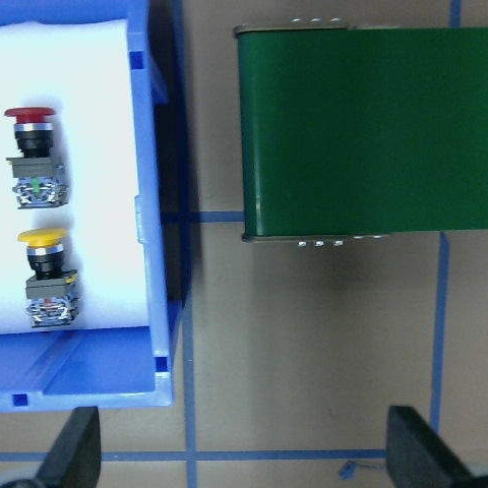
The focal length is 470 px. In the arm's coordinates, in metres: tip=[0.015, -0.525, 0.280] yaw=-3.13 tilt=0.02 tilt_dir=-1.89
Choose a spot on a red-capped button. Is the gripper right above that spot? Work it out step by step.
Red-capped button: at (26, 114)
Where the gripper would land: (225, 278)
Offset right in the image ≈ -0.149 m
Offset up in the image ≈ 0.140 m
Image right, in the arm's axes = (cos(yaw), sin(yaw)) = (cos(-3.13), sin(-3.13)) = (-1.000, -0.012)
Image up, in the arm's axes = (-sin(yaw), cos(yaw)) = (0.012, -1.000)
Move = offset right × image right + offset up × image up = -0.149 × (-1.000, -0.012) + 0.140 × (0.012, -1.000) = (0.151, -0.138) m
New position = tip + move = (0.015, -0.525) + (0.151, -0.138) = (0.166, -0.663) m
Distance to move = √(0.151² + (-0.138)²) = 0.205 m
Lined up (within 0.02 m)? 0.205 ≥ 0.02, so no
